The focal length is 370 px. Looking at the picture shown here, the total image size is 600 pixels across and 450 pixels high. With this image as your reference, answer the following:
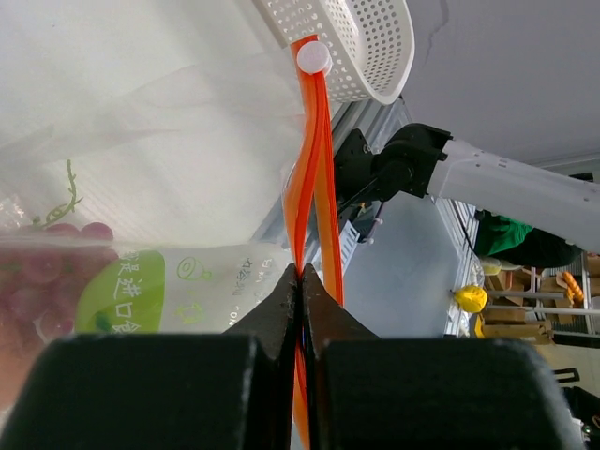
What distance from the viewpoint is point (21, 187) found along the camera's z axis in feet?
0.786

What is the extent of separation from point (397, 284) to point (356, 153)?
24.4 cm

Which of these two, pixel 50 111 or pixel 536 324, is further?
pixel 536 324

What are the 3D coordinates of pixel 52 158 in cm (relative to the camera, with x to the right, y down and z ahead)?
(-17.7, -4.9, 25.5)

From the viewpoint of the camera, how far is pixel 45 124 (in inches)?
10.03

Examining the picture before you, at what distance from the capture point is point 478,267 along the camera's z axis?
1.050 meters

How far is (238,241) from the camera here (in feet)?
1.245

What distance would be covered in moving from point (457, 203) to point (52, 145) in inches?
34.37

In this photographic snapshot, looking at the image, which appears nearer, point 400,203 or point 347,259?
point 347,259

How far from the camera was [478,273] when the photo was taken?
104.0 cm

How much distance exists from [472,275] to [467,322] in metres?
0.133

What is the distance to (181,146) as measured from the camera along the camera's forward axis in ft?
1.108

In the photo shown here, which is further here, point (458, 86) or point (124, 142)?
point (458, 86)

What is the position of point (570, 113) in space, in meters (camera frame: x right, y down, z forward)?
(0.465, -0.199, 0.631)

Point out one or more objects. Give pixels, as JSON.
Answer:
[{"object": "orange-red zipper", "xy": [314, 169]}, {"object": "printed packet", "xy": [160, 282]}]

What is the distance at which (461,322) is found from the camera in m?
0.864

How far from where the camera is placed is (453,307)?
829 millimetres

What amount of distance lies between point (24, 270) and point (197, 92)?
0.217 m
